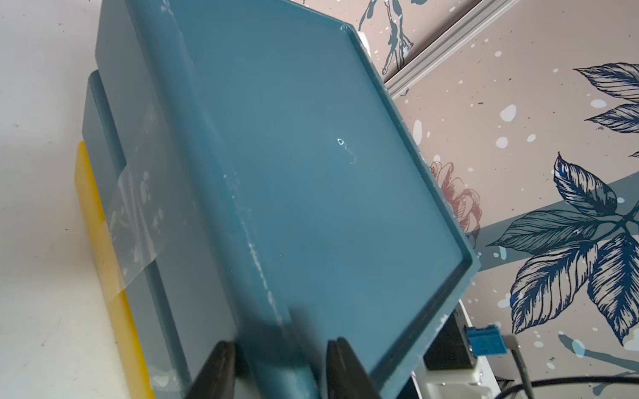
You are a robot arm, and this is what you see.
Subtracting the depth of point 288,355 from that of point 265,28 gives 79 mm.
In camera coordinates, point 593,274 has a depth of 622 mm.
The distance between the lens and point 212,397 is 67 mm.
From where the picture was taken, point 35,179 is about 225 mm away.
